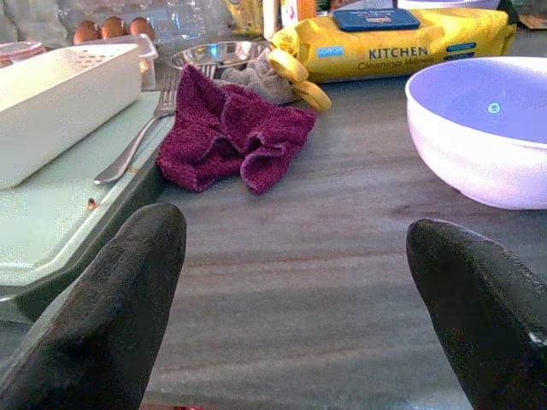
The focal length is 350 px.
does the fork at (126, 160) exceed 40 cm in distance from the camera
No.
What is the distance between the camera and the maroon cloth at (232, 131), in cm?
27.8 cm from the camera.
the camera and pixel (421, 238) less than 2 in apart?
No.
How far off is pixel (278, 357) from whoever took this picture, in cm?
15.4 cm.
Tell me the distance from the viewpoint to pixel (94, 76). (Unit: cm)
Roughly 29.2 cm from the viewpoint.
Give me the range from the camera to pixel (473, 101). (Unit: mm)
I'd estimate 247 mm.
